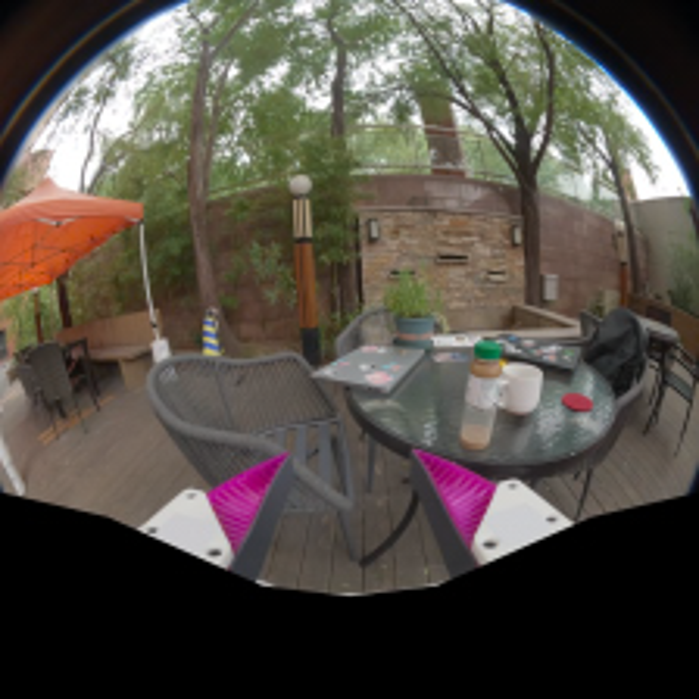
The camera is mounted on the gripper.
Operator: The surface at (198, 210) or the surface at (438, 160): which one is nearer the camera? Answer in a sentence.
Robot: Checking the surface at (198, 210) against the surface at (438, 160), the one with less depth is the surface at (198, 210).
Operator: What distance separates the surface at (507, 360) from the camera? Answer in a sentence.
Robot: The surface at (507, 360) sits 0.72 m from the camera.
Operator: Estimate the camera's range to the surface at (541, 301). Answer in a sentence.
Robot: From the lens, the surface at (541, 301) is about 3.96 m away.
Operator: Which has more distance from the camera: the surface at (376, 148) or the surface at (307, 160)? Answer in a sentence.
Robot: Of the surface at (307, 160) and the surface at (376, 148), the more distant from the viewpoint is the surface at (376, 148).
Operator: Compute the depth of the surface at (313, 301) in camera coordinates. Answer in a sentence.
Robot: Looking through the camera, the surface at (313, 301) is about 2.60 m away.
